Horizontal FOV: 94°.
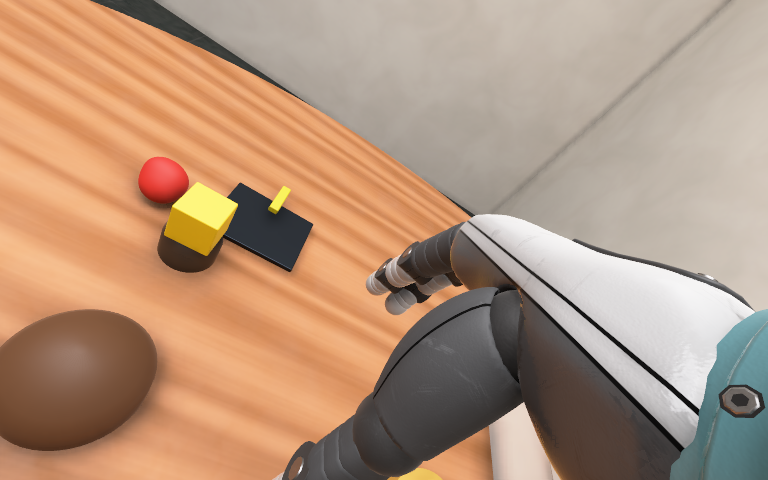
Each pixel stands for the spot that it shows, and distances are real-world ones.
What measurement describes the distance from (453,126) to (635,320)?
255.7 cm

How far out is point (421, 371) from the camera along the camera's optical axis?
85 millimetres

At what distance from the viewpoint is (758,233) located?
121.3 centimetres

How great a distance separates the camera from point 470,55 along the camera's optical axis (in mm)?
2163

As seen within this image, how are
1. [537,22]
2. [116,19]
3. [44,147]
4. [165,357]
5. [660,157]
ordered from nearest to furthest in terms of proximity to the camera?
1. [165,357]
2. [44,147]
3. [116,19]
4. [660,157]
5. [537,22]

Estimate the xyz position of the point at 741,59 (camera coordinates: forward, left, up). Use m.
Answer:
(1.614, -1.612, 0.814)

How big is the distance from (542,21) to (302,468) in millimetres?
2474

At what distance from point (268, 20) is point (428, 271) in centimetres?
254.5

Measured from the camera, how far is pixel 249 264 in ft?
1.578

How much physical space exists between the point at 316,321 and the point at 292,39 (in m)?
2.274

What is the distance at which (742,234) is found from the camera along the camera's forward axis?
1.253m

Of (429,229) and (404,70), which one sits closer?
(429,229)

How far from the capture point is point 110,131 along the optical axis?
0.488 metres

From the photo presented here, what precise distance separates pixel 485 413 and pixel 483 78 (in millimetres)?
2468

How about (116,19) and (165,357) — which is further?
(116,19)

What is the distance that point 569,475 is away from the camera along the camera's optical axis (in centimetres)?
6.0

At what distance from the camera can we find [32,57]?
1.614ft

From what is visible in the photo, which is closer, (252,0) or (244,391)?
(244,391)

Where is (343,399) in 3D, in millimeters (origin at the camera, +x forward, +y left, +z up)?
(437, 49, -195)

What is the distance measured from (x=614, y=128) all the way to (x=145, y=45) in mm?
2339

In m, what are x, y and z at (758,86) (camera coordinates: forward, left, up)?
(1.480, -1.548, 0.634)

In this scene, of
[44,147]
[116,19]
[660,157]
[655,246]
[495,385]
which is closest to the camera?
[495,385]

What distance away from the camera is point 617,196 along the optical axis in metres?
1.830
